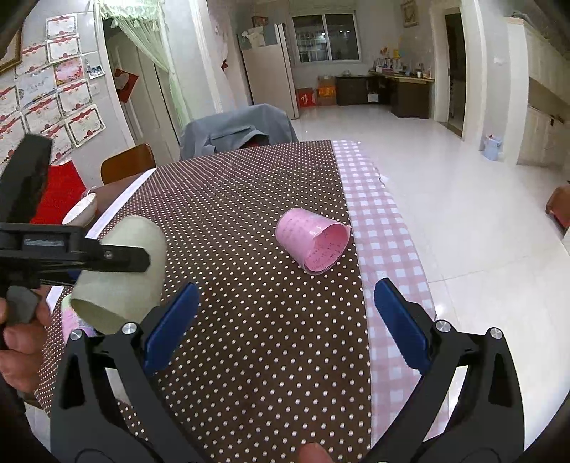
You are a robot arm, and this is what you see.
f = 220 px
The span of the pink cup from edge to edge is 62 millimeters.
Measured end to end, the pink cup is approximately 87 millimeters.
